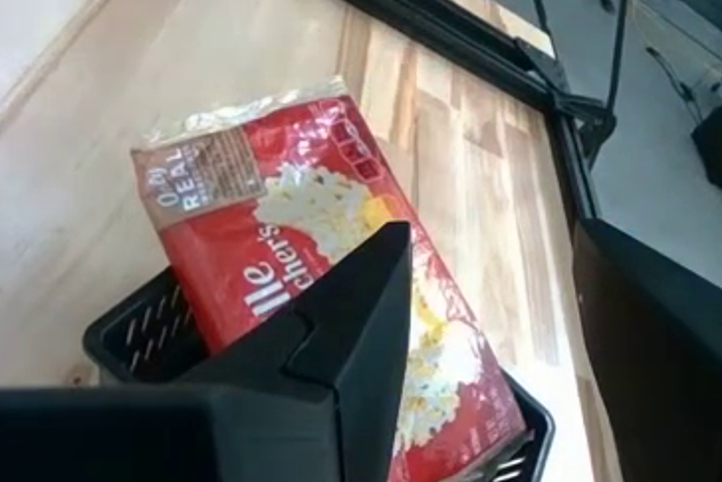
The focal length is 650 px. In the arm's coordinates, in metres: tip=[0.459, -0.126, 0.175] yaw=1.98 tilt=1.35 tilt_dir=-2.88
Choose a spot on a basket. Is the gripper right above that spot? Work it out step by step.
Basket: at (143, 342)
Where the gripper would land: below the picture
Gap right in the picture ≈ -0.042 m
Gap up in the picture ≈ 0.059 m
Picture right, in the arm's axes = (cos(yaw), sin(yaw)) = (cos(1.98), sin(1.98)) = (-0.398, 0.917)
Picture up, in the arm's axes = (-sin(yaw), cos(yaw)) = (-0.917, -0.398)
Move = gap right × picture right + gap up × picture up = -0.042 × (-0.398, 0.917) + 0.059 × (-0.917, -0.398) = (-0.037, -0.062) m
New position = tip + move = (0.459, -0.126) + (-0.037, -0.062) = (0.422, -0.188) m
Distance to move = √((-0.037)² + (-0.062)²) = 0.072 m
Lined up (within 0.02 m)? 0.072 ≥ 0.02, so no
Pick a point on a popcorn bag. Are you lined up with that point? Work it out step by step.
Popcorn bag: at (266, 183)
Where the gripper would land: below the picture
Gap right in the picture ≈ -0.028 m
Gap up in the picture ≈ 0.109 m
Picture right, in the arm's axes = (cos(yaw), sin(yaw)) = (cos(1.98), sin(1.98)) = (-0.398, 0.917)
Picture up, in the arm's axes = (-sin(yaw), cos(yaw)) = (-0.917, -0.398)
Move = gap right × picture right + gap up × picture up = -0.028 × (-0.398, 0.917) + 0.109 × (-0.917, -0.398) = (-0.089, -0.069) m
New position = tip + move = (0.459, -0.126) + (-0.089, -0.069) = (0.370, -0.195) m
Distance to move = √((-0.089)² + (-0.069)²) = 0.113 m
Lined up (within 0.02 m)? 0.113 ≥ 0.02, so no
